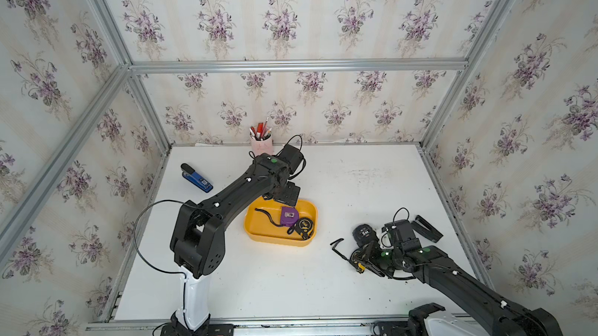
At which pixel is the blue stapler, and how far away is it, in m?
(190, 175), 1.082 m
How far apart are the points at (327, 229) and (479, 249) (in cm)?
53.6
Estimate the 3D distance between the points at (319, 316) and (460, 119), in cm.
88.1
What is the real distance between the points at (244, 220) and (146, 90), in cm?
63.1
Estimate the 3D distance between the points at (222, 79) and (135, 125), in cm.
37.7
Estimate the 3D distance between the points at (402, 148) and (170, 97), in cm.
101.7
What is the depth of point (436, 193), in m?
1.081
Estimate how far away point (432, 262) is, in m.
0.596
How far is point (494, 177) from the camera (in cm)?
89.5
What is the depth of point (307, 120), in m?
1.174
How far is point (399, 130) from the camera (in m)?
1.236
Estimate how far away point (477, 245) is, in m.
0.966
